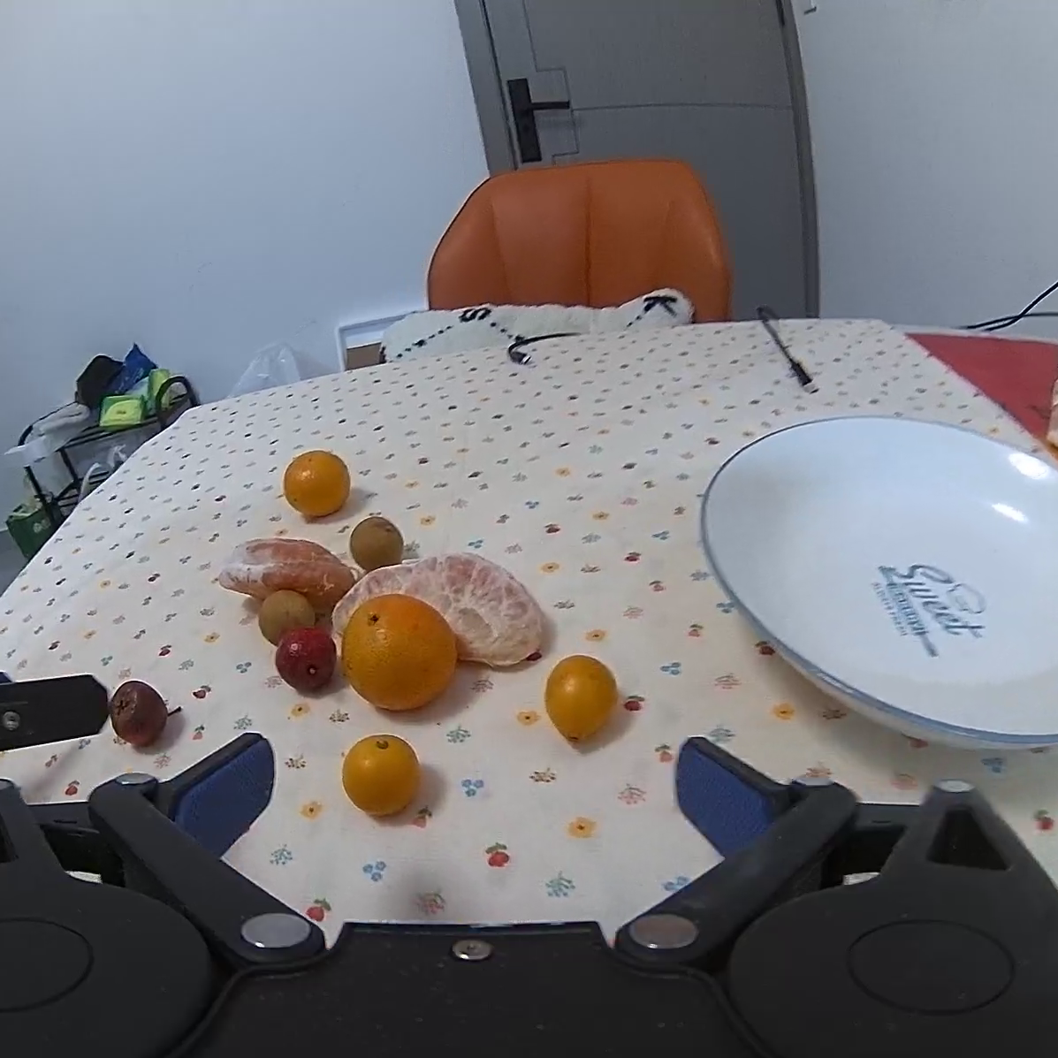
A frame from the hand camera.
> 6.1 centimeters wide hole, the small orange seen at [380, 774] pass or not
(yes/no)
yes
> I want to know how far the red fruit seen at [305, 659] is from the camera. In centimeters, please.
Somewhere near 24.6 centimeters.
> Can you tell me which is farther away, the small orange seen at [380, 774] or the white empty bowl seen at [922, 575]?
The white empty bowl is the more distant one.
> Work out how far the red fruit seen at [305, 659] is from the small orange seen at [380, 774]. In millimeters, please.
69 millimeters or so.
